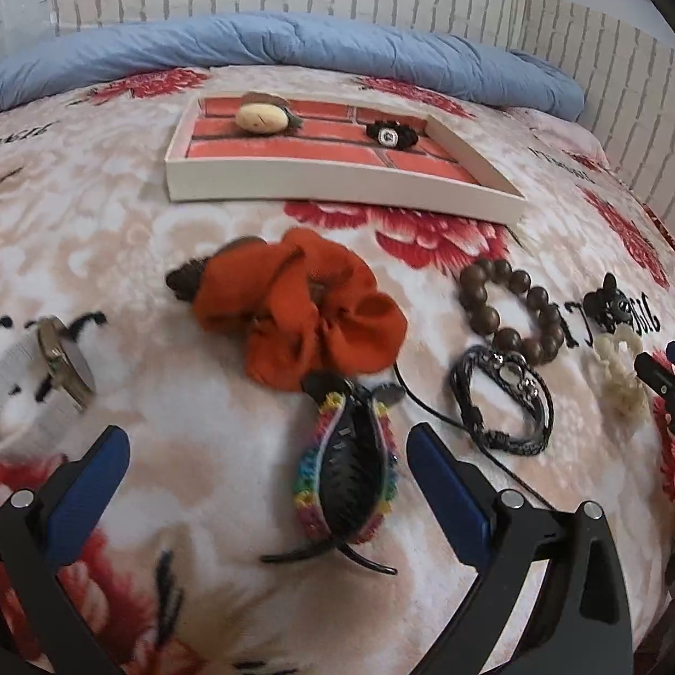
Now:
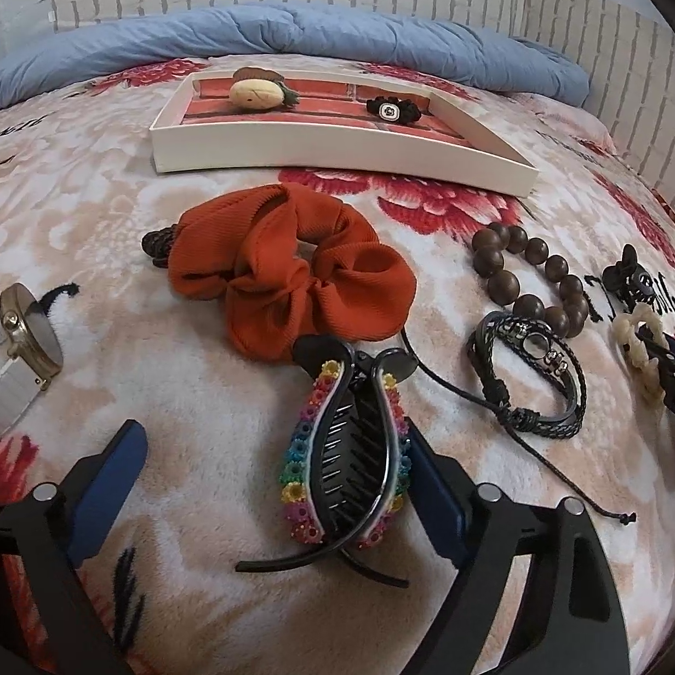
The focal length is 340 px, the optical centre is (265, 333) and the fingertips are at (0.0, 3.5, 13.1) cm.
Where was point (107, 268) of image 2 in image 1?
[130, 298]
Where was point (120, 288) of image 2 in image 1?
[145, 320]
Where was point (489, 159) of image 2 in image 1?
[480, 192]
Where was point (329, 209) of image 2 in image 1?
[336, 259]
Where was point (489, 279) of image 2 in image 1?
[473, 312]
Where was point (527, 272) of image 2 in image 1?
[509, 301]
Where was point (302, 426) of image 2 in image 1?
[311, 448]
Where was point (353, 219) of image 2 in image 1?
[356, 267]
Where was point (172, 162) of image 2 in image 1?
[185, 192]
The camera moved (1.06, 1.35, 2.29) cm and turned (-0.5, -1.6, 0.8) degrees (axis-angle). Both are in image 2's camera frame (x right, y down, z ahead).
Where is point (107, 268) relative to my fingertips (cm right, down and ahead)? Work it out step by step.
Same point in image 1: (130, 298)
Lens distortion: too large to triangulate
Depth by eye ≈ 16.1 cm
Right of the camera ≈ -8.3 cm
Down from the camera ≈ -3.4 cm
From the fingertips = (right, down, depth) − fingertips = (-8.3, -3.4, 16.1) − (0.0, 3.5, 13.1) = (-8.3, -6.9, 3.0) cm
Between the fingers? no
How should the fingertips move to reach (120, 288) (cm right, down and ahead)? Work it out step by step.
Same point in image 1: (145, 320)
Lens distortion: too large to triangulate
Depth by eye ≈ 15.2 cm
Right of the camera ≈ -7.0 cm
Down from the camera ≈ -2.2 cm
From the fingertips = (right, down, depth) − fingertips = (-7.0, -2.2, 15.2) − (0.0, 3.5, 13.1) = (-7.0, -5.7, 2.1) cm
Between the fingers? no
